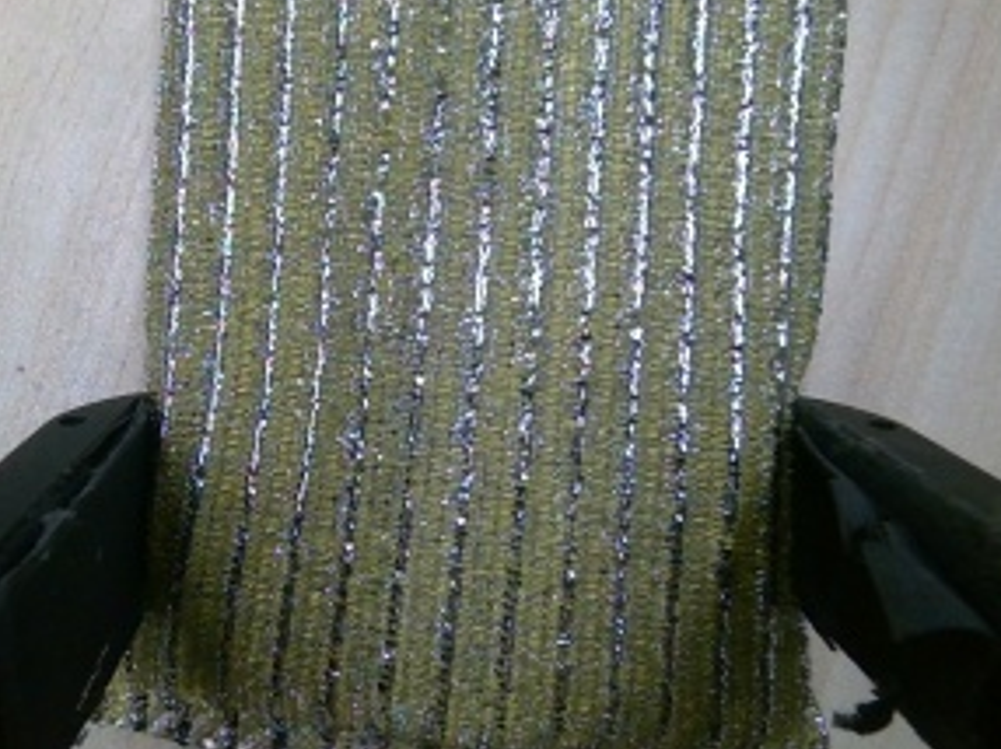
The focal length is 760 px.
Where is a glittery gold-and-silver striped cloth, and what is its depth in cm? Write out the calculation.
Position in the image: (495, 169)
Edges: (155, 379), (792, 391)
Size in the image = sqrt((792 - 155)**2 + (391 - 379)**2) = 637 px
Physical size ~ 7.5 cm
Depth = focal length * physical size / size in the image = 760 * 7.5 / 637 = 8.9 cm
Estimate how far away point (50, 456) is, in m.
0.075
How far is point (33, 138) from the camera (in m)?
0.110
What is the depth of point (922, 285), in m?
0.106
